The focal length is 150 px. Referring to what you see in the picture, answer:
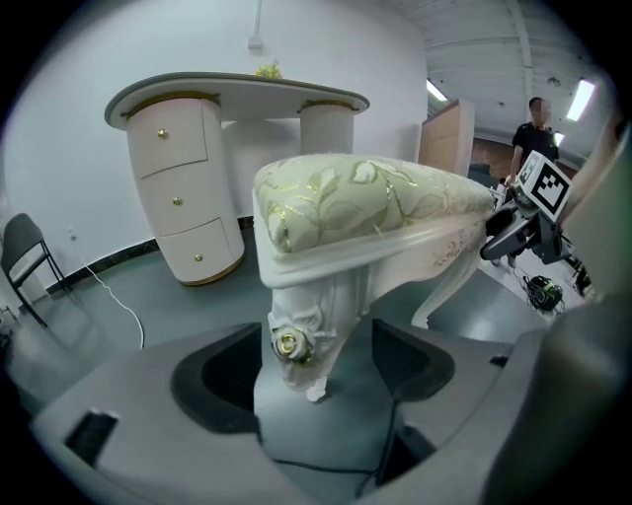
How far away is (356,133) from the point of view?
0.954 metres

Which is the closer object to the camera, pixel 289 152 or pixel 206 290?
pixel 206 290

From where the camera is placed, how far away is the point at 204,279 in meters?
0.532

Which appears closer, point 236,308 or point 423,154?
point 236,308

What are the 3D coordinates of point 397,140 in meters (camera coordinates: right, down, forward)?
(0.800, -1.088, 1.108)

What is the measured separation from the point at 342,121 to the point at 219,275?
871 mm

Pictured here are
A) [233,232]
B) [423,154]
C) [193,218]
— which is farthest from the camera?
[423,154]

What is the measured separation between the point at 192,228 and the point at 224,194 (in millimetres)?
183

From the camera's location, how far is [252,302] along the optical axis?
1.623 feet

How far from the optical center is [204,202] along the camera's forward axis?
438mm

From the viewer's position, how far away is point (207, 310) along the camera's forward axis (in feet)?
1.476

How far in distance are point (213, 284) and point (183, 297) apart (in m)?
0.143

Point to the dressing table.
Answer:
(237, 98)

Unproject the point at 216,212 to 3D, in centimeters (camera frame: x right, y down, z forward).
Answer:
(-36.8, -15.6, 49.4)

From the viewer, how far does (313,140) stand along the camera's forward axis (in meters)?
0.596

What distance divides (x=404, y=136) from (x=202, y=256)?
187.4 cm

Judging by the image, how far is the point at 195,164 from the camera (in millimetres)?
360

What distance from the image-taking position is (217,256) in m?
0.540
